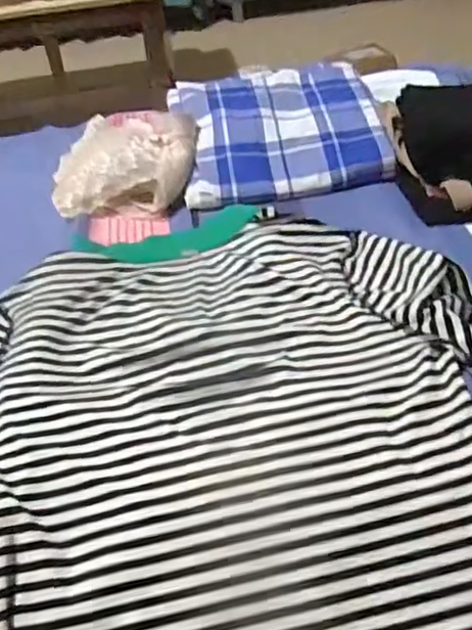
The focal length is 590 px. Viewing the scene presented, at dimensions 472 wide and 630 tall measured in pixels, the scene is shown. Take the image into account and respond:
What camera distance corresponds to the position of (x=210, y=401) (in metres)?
0.519

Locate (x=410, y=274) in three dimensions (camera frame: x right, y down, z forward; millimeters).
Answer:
(177, -41, 598)

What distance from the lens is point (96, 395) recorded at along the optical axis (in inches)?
21.05

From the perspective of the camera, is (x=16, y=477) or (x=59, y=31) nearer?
(x=16, y=477)

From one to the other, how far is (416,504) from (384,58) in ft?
5.589

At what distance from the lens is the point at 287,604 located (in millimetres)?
449

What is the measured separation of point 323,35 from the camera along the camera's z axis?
2356 millimetres

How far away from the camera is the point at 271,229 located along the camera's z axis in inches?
26.43

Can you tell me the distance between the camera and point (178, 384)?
0.539 metres

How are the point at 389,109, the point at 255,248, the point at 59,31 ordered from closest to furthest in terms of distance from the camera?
the point at 255,248 < the point at 389,109 < the point at 59,31

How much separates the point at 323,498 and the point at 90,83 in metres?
1.353

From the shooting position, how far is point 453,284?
1.954ft

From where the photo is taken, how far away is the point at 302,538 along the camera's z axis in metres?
0.464

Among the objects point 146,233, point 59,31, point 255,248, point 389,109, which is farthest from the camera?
point 59,31

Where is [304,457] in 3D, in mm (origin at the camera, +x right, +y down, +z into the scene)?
(56, 116, 482)

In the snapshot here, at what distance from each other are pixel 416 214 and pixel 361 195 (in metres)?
0.072

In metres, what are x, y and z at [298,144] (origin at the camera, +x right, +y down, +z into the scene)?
(0.083, -0.223, 0.780)

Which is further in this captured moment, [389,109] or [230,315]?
[389,109]

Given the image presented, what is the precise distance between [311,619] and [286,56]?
2462mm

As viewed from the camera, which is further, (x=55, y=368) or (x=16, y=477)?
(x=55, y=368)

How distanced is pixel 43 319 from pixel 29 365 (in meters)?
0.066

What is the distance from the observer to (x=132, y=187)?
2.434ft

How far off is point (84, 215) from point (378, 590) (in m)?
0.547
